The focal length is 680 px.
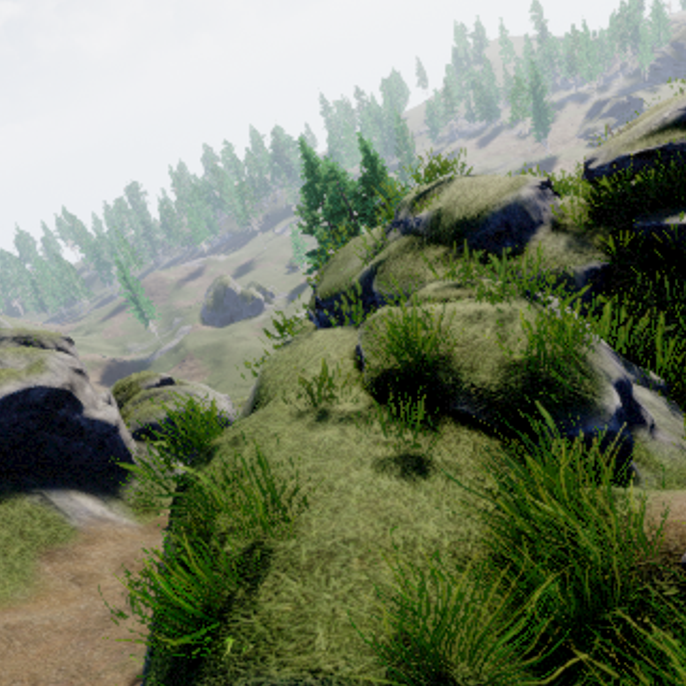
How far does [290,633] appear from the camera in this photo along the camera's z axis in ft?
12.4

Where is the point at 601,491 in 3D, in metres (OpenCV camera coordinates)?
(1.78, 1.07, 4.89)

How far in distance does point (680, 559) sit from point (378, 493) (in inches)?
84.6

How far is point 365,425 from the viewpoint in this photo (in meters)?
6.70

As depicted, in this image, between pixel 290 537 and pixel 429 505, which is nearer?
pixel 290 537

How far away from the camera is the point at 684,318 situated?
10.1m

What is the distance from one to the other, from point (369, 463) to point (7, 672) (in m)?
9.56

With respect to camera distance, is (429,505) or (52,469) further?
(52,469)

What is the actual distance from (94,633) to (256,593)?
32.0 feet

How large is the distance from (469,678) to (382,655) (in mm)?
478

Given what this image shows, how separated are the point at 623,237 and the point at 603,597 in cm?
868

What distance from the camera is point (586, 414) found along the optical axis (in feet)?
20.2

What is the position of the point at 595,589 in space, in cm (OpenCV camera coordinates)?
(156, 156, 426)

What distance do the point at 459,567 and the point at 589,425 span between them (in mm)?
2342

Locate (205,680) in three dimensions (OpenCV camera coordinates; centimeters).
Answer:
(-82, 203, 376)

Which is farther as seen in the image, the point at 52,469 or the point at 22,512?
the point at 52,469

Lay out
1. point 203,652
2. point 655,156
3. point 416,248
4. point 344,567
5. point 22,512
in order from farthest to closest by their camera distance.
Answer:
point 22,512 > point 416,248 > point 655,156 > point 344,567 > point 203,652

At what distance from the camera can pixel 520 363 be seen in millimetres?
6897

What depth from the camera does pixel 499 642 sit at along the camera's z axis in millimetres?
3649

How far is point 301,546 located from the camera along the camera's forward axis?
4704mm

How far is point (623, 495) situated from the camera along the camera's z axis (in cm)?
463

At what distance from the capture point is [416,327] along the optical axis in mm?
7464

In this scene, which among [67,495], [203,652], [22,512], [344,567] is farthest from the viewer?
[67,495]
